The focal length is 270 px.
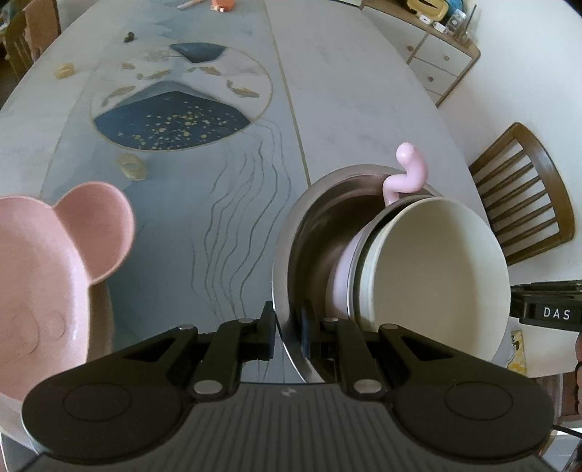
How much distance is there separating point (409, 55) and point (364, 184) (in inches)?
41.06

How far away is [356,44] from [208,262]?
1.773 feet

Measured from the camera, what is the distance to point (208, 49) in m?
0.335

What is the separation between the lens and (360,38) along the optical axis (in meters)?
0.478

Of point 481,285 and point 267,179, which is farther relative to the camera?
point 267,179

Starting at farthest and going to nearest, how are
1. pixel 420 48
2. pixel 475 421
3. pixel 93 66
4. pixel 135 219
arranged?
pixel 420 48, pixel 93 66, pixel 135 219, pixel 475 421

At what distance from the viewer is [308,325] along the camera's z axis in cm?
11.0

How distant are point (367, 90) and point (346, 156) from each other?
175mm

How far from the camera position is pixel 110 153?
0.235 metres

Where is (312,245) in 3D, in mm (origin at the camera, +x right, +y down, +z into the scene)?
(15, 2, 162)

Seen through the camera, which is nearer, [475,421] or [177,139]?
[475,421]

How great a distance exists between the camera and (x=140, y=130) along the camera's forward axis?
0.253 meters

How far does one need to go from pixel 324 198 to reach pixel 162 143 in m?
0.198

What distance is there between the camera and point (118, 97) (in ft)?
0.865

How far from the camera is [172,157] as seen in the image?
251 mm

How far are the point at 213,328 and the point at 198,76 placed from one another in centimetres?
31.8

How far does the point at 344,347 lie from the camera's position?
0.077 metres

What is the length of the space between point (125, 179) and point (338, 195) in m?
0.205

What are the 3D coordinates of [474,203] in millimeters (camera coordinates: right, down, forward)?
(288, -59, 346)

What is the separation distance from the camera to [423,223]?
5.71 inches

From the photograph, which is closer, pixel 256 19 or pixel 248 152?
pixel 248 152

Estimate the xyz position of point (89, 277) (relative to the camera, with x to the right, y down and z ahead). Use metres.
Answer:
(-0.127, 0.022, 0.139)

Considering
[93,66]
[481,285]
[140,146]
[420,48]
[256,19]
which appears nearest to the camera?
[481,285]
